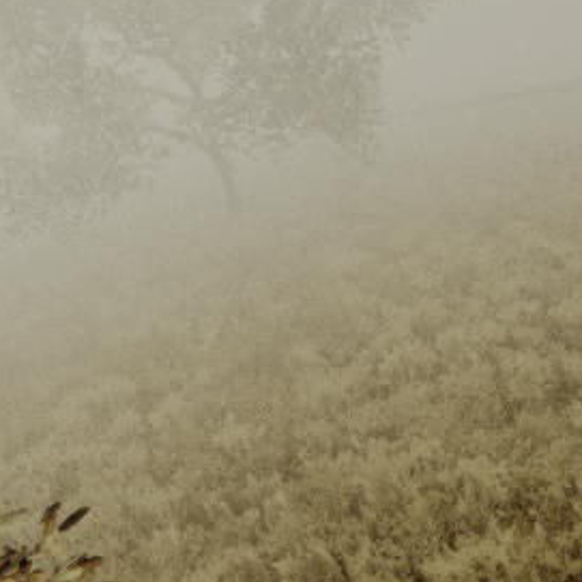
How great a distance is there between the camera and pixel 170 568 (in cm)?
523

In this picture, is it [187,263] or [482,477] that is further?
[187,263]

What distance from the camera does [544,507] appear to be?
16.8 ft

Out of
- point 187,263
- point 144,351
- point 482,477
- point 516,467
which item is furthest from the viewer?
point 187,263

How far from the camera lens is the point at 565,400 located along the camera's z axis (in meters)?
7.07

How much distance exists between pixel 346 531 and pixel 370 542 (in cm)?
21

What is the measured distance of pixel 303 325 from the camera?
11.4m

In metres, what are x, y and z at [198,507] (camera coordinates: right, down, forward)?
(-0.87, 2.15, 6.86)

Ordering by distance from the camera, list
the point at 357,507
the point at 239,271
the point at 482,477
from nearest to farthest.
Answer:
the point at 482,477 → the point at 357,507 → the point at 239,271

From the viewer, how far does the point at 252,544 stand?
6.29 m

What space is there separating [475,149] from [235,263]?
1156 centimetres

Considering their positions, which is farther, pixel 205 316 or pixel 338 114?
pixel 338 114

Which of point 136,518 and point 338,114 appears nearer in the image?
point 136,518

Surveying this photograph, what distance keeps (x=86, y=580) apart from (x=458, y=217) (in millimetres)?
11748

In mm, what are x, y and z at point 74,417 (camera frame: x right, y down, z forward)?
(-2552, 1574, 8811)

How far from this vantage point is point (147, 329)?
12.2 meters

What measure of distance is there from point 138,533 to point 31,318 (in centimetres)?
867

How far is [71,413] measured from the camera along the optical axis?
8836mm

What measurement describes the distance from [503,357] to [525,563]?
3.79 metres

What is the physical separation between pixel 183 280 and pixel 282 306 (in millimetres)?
3942

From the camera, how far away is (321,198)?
854 inches
